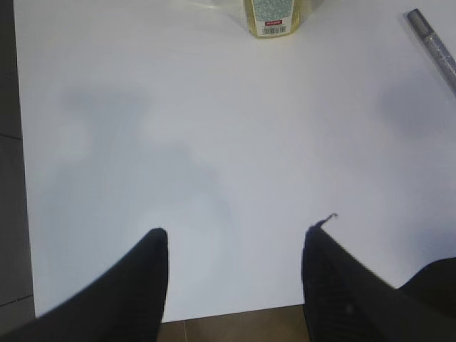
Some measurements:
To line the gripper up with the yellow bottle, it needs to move 0.041 meters right.
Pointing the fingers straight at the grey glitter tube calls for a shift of 0.223 meters right and 0.037 meters up.
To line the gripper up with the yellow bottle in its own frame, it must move 0.078 meters up.
